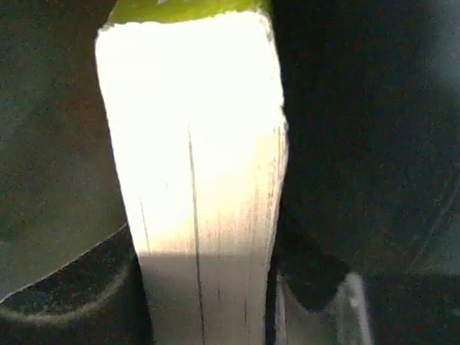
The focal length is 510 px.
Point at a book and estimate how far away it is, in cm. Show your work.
Pixel: (188, 67)
Edge pixels: (113, 150), (286, 126)
Apparent size = √((286 − 113)² + (150 − 126)²) = 175 px
True size ≈ 2.7 cm
Depth = focal length × true size ÷ apparent size = 510 × 2.7 ÷ 175 = 7.9 cm
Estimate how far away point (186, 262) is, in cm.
8.9
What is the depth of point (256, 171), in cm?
8.0
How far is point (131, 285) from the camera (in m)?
0.084
